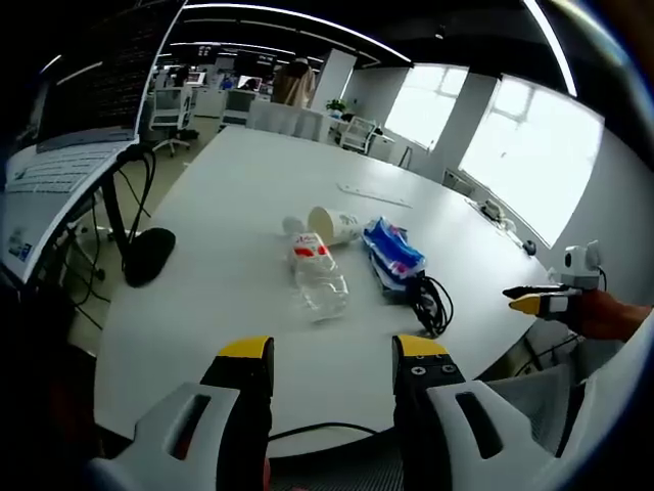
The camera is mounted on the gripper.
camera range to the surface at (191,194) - 14.5 in
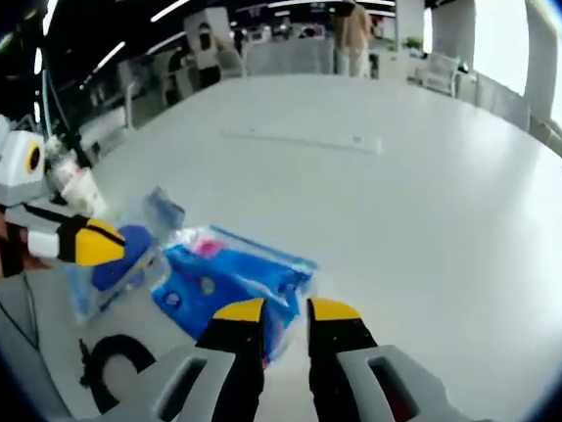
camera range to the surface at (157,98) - 135.3 in
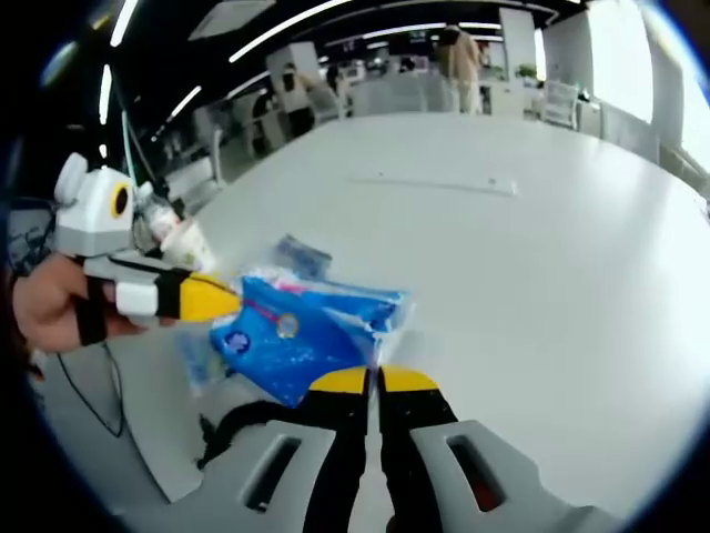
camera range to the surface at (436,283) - 8.7 in
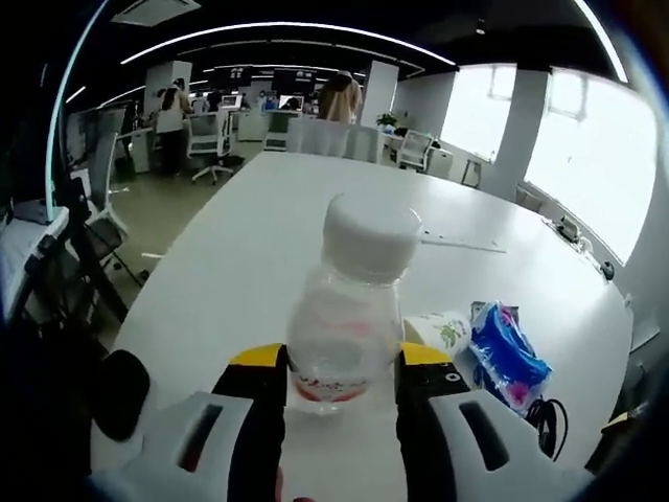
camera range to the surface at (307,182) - 22.5 in
